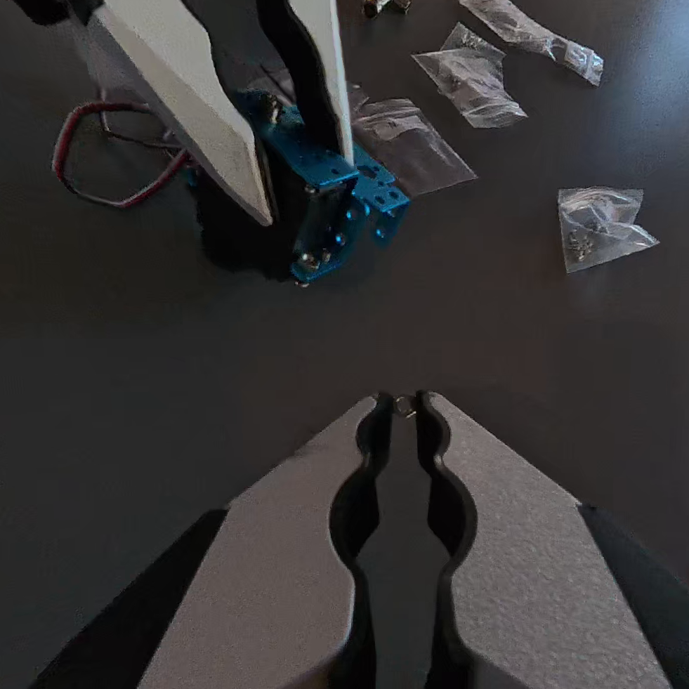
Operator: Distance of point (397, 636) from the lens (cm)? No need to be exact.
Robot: 15 cm
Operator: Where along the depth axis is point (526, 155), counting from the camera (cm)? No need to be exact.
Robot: 32 cm
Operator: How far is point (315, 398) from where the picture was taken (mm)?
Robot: 199 mm
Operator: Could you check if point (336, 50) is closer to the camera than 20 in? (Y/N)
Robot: Y
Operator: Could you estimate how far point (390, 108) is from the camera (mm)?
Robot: 315 mm
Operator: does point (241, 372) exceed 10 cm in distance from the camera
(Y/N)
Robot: Y
